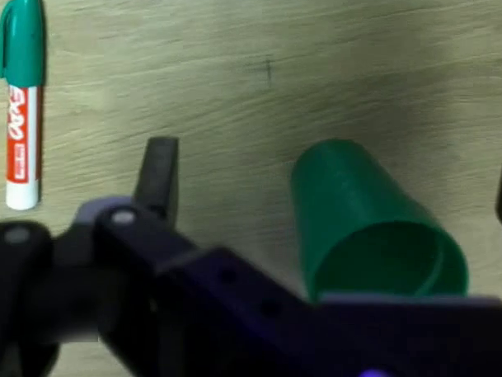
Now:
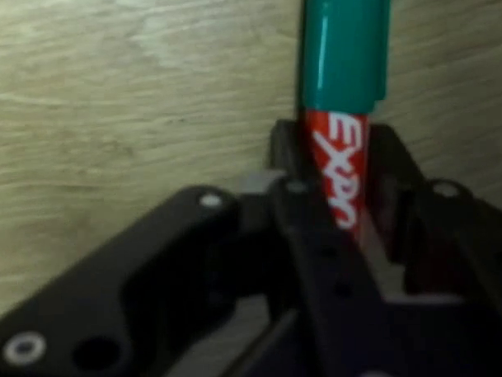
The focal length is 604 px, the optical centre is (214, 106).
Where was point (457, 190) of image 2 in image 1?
on the gripper
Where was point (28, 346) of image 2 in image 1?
on the gripper
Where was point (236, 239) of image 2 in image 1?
on the gripper
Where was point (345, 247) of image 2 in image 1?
on the gripper
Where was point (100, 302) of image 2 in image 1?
on the gripper
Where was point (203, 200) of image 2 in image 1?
on the gripper
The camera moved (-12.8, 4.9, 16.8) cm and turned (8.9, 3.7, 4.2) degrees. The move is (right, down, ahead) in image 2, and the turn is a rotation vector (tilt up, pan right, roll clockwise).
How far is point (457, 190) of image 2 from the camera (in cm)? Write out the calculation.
Match in image 1: it moves with the camera, so can't triangulate
Depth: about 12.8 cm
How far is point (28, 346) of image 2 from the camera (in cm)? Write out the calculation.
Match in image 1: it moves with the camera, so can't triangulate
Depth: about 8.3 cm
